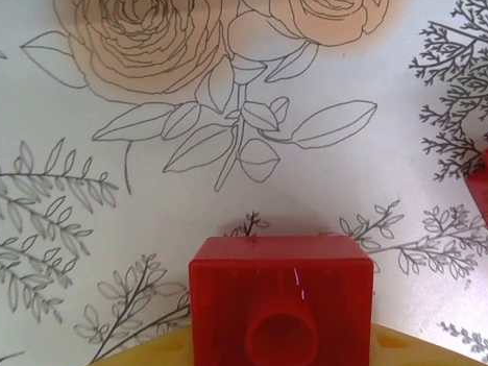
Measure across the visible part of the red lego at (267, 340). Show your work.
True size ≈ 3.1 cm
Edges: (193, 340), (369, 340)
Size in pixels = 369 − 193 = 176 px
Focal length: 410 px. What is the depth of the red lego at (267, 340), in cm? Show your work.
Depth = focal length × true size / size in pixels = 410 × 3.1 / 176 = 7.2 cm
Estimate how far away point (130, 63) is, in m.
0.09
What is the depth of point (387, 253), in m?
0.10
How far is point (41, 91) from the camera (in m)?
0.09
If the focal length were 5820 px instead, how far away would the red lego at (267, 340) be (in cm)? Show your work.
Depth = focal length × true size / size in pixels = 5820 × 3.1 / 176 = 102.5 cm
